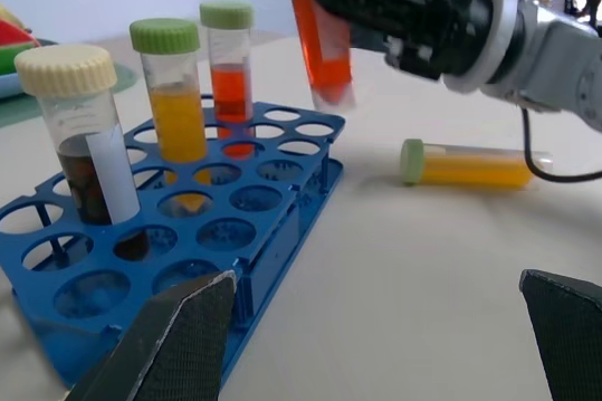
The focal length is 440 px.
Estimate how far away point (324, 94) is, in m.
0.291
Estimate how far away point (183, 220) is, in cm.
21.6
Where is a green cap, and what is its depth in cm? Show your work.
Pixel: (158, 35)
Edge pixels: (131, 36), (198, 36)
Size in the image = 198 - 131 = 67 px
Physical size ≈ 3.3 cm
Depth = focal length · physical size / size in the image = 440 · 3.3 / 67 = 21.7 cm
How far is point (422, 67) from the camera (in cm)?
27.2
